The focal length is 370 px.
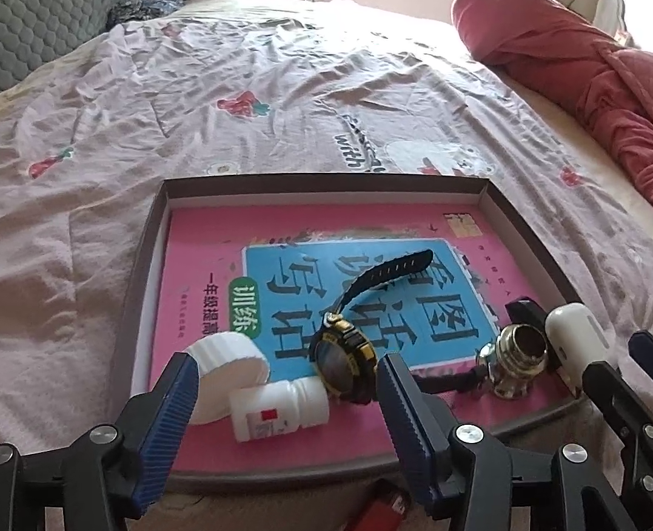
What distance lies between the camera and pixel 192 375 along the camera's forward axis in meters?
0.109

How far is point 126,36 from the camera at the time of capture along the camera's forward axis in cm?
61.4

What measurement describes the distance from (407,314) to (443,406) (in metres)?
0.157

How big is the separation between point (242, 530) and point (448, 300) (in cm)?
20.0

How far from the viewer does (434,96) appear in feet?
1.906

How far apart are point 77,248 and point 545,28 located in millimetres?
1083

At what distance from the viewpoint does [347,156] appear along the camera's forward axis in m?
0.403

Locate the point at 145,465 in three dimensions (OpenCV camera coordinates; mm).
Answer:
(-38, 43, 66)

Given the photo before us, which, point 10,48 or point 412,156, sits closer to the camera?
point 412,156

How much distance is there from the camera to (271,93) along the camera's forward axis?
49.2cm

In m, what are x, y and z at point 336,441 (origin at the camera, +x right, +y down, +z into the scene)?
(0.007, 0.091, 0.180)

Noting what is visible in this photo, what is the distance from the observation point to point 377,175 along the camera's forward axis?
0.316m

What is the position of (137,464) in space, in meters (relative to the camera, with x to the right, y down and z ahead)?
(-0.039, 0.043, 0.064)

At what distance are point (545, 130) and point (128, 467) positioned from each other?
753mm

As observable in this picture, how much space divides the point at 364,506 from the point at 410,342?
106 millimetres

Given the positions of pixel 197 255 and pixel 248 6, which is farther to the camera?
pixel 248 6

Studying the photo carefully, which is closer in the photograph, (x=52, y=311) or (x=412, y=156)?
(x=52, y=311)

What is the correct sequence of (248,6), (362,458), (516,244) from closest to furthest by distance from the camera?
(362,458) < (516,244) < (248,6)

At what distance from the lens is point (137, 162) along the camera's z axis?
1.097 ft

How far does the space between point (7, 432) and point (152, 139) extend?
337 millimetres

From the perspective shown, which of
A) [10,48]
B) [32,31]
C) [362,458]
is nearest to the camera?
[362,458]

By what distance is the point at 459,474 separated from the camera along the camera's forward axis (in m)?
0.070

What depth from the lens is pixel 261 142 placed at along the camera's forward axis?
0.403 m
